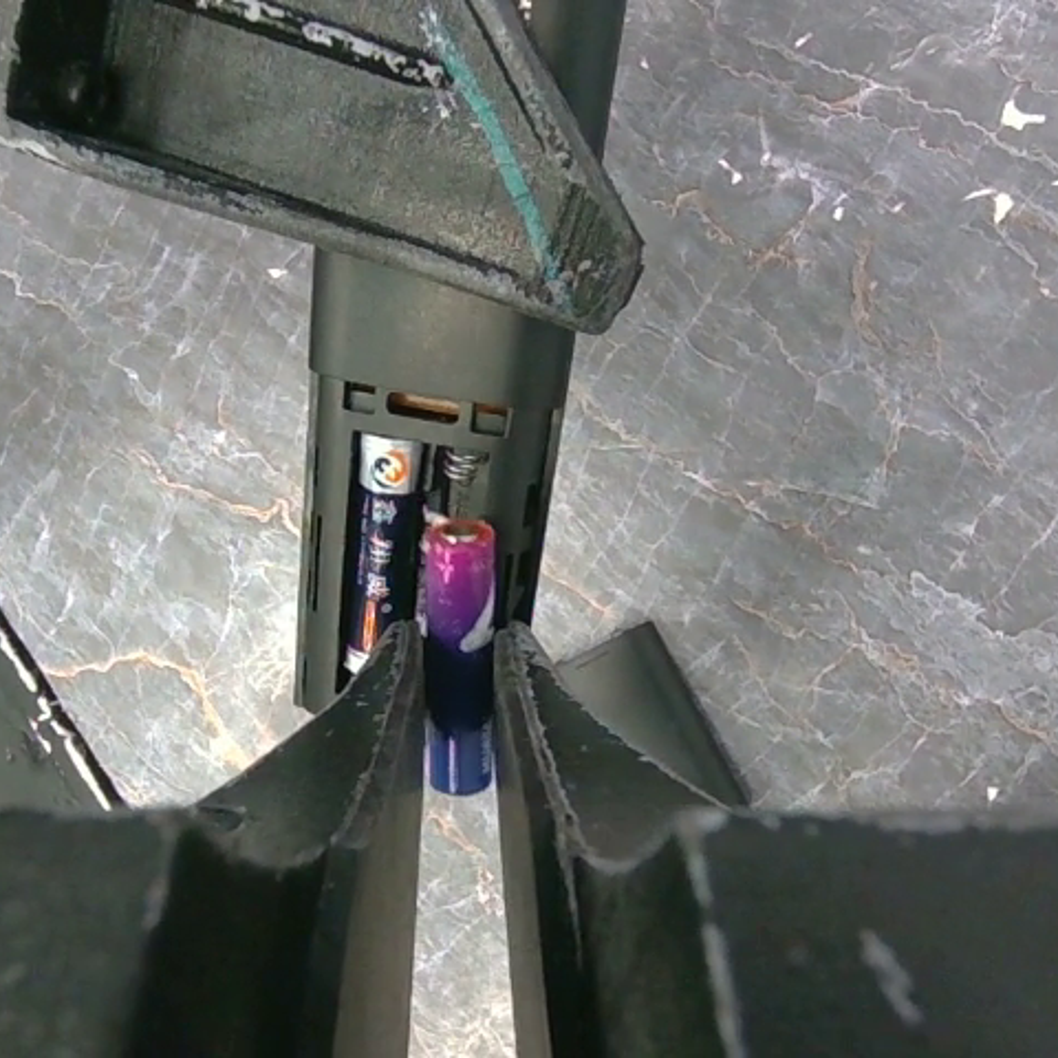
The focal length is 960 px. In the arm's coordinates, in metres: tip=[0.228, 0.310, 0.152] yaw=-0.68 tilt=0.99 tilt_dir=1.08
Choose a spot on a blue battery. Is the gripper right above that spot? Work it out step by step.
Blue battery: at (461, 591)
Going straight down, the gripper lands at: (459, 639)
Error right in the image ~ 0.004 m
Error up in the image ~ 0.007 m
Image right, in the arm's axes = (cos(yaw), sin(yaw)) = (cos(-0.68), sin(-0.68)) = (0.778, -0.629)
Image up, in the arm's axes = (-sin(yaw), cos(yaw)) = (0.629, 0.778)
Move = error right * image right + error up * image up = 0.004 * (0.778, -0.629) + 0.007 * (0.629, 0.778) = (0.008, 0.003) m
Goal = tip + move = (0.228, 0.310) + (0.008, 0.003) = (0.236, 0.313) m
Length of the move = sqrt(0.008**2 + 0.003**2) = 0.009 m
Lined up (within 0.02 m)? 0.009 < 0.02, so yes
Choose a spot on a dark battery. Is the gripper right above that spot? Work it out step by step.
Dark battery: at (380, 554)
Going straight down, the gripper lands at: (459, 639)
Error right in the image ~ -0.011 m
Error up in the image ~ 0.013 m
Image right, in the arm's axes = (cos(yaw), sin(yaw)) = (cos(-0.68), sin(-0.68)) = (0.778, -0.629)
Image up, in the arm's axes = (-sin(yaw), cos(yaw)) = (0.629, 0.778)
Move = error right * image right + error up * image up = -0.011 * (0.778, -0.629) + 0.013 * (0.629, 0.778) = (0.000, 0.017) m
Goal = tip + move = (0.228, 0.310) + (0.000, 0.017) = (0.228, 0.327) m
Length of the move = sqrt(0.000**2 + 0.017**2) = 0.017 m
Lined up (within 0.02 m)? 0.017 < 0.02, so yes
